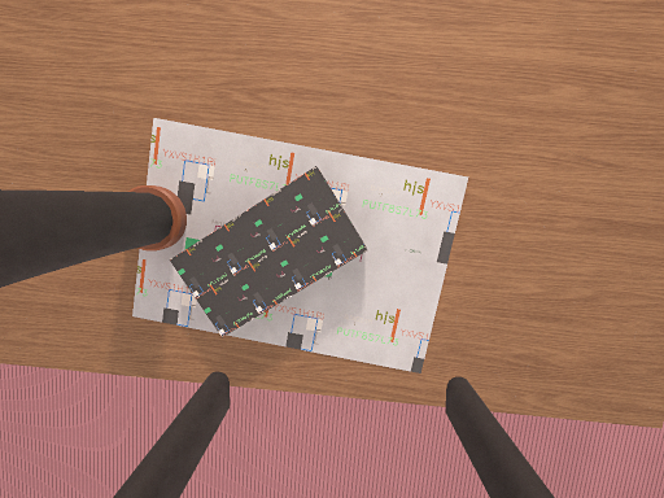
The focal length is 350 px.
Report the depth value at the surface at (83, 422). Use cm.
about 145.4 cm
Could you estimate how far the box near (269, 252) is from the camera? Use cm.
about 43.5 cm
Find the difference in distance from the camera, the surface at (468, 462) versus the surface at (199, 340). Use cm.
about 89.0 cm
